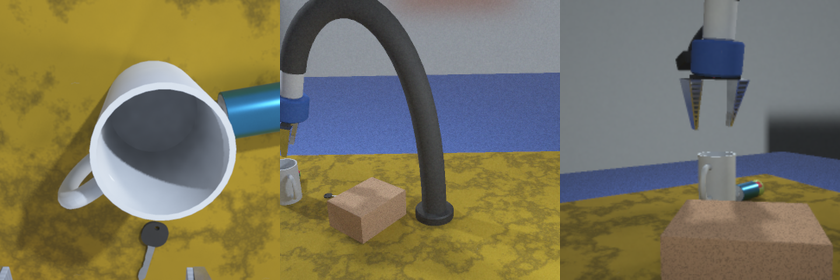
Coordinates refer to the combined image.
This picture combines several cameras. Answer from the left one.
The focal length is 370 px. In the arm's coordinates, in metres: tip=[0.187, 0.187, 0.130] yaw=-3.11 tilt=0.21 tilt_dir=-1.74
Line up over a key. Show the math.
Key: at (151, 241)
Spot straight below the gripper: (117, 145)
Gap right in the picture ≈ 0.026 m
Gap up in the picture ≈ -0.079 m
Picture right, in the arm's axes = (cos(yaw), sin(yaw)) = (cos(-3.11), sin(-3.11)) = (-1.000, -0.032)
Picture up, in the arm's axes = (-sin(yaw), cos(yaw)) = (0.032, -1.000)
Move = gap right · picture right + gap up · picture up = 0.026 · (-1.000, -0.032) + (-0.079) · (0.032, -1.000) = (-0.029, 0.078) m
Target = tip + move = (0.187, 0.187) + (-0.029, 0.078) = (0.158, 0.265) m
Distance to move = √((-0.029)² + 0.078²) = 0.083 m
Lined up before moving (within 0.02 m)? 0.083 ≥ 0.02, so no
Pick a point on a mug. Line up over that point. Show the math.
Mug: at (155, 147)
Spot straight below the gripper: (117, 145)
Gap right in the picture ≈ 0.028 m
Gap up in the picture ≈ 0.000 m
Picture right, in the arm's axes = (cos(yaw), sin(yaw)) = (cos(-3.11), sin(-3.11)) = (-1.000, -0.032)
Picture up, in the arm's axes = (-sin(yaw), cos(yaw)) = (0.032, -1.000)
Move = gap right · picture right + gap up · picture up = 0.028 · (-1.000, -0.032) + 0.000 · (0.032, -1.000) = (-0.028, -0.001) m
Target = tip + move = (0.187, 0.187) + (-0.028, -0.001) = (0.159, 0.186) m
Distance to move = √((-0.028)² + (-0.001)²) = 0.028 m
Lined up before moving (within 0.02 m)? 0.028 ≥ 0.02, so no
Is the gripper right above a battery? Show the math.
Battery: at (273, 106)
Spot straight below the gripper: (117, 145)
Gap right in the picture ≈ 0.100 m
Gap up in the picture ≈ 0.036 m
Picture right, in the arm's axes = (cos(yaw), sin(yaw)) = (cos(-3.11), sin(-3.11)) = (-1.000, -0.032)
Picture up, in the arm's axes = (-sin(yaw), cos(yaw)) = (0.032, -1.000)
Move = gap right · picture right + gap up · picture up = 0.100 · (-1.000, -0.032) + 0.036 · (0.032, -1.000) = (-0.099, -0.039) m
Target = tip + move = (0.187, 0.187) + (-0.099, -0.039) = (0.088, 0.148) m
Distance to move = √((-0.099)² + (-0.039)²) = 0.106 m
Lined up (within 0.02 m)? 0.106 ≥ 0.02, so no
